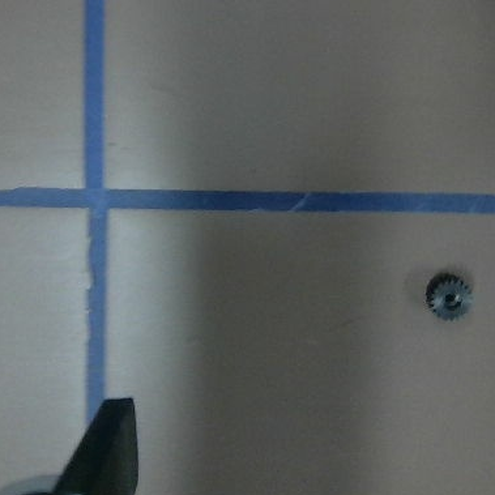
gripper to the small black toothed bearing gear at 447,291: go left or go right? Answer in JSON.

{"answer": "right"}

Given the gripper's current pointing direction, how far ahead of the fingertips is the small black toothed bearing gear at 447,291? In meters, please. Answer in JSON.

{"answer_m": 0.150}

